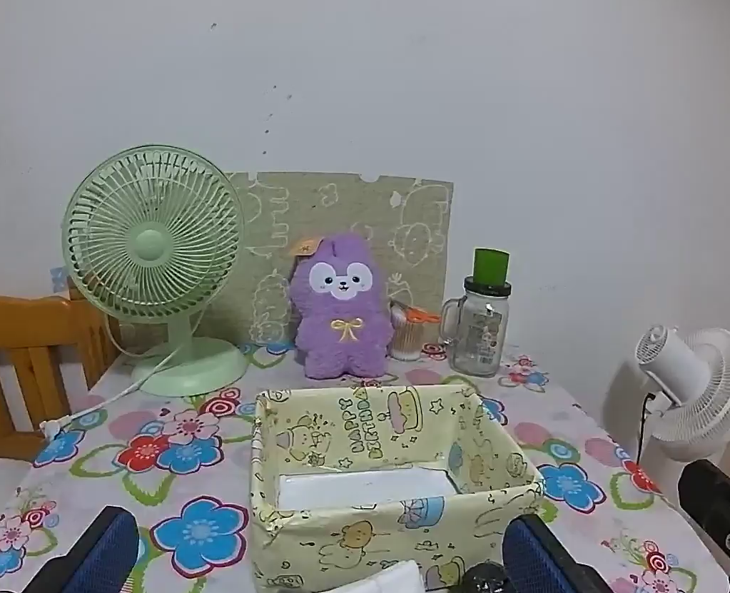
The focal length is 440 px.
[request] Given the point at (550, 461) and the point at (277, 555), return the one closer to the camera.
[reply] point at (277, 555)
[request] Given the point at (202, 569) and the point at (23, 193), return the one closer to the camera.
[reply] point at (202, 569)
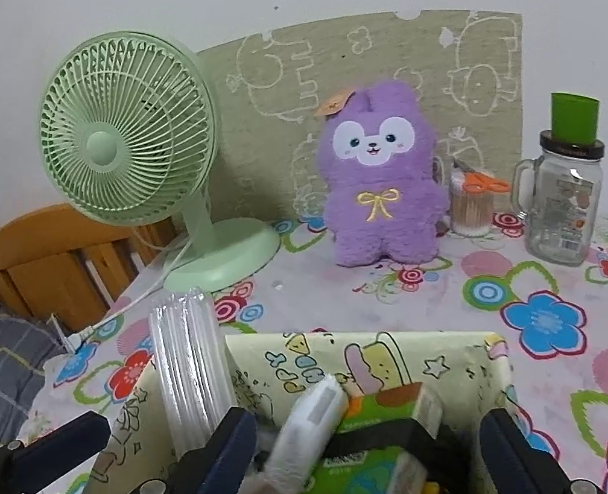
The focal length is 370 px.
[request] Given the point at (211, 342) and the point at (212, 38), return the one closer to the camera.
[reply] point at (211, 342)
[request] Given the point at (69, 259) and the point at (517, 364), return the one closer to the camera.
[reply] point at (517, 364)
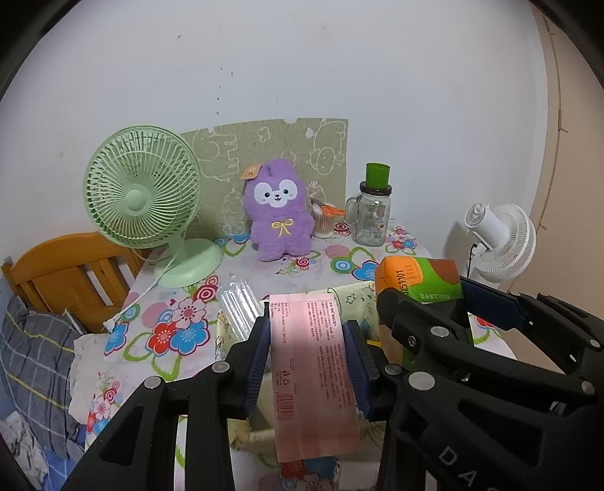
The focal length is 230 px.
[request] Given the point at (272, 303) and the point at (331, 93), return the one closer to the camera.
[reply] point at (272, 303)
[request] Given the point at (293, 371) and the point at (354, 74), return the one closer to the camera.
[reply] point at (293, 371)
